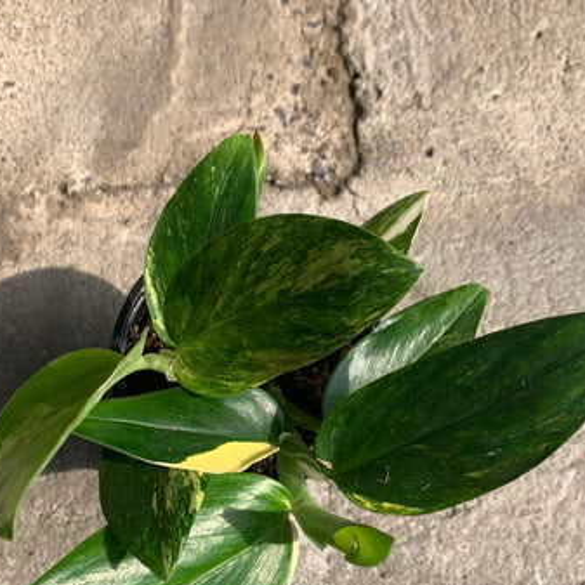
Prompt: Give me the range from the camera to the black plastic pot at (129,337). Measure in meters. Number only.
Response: 0.623

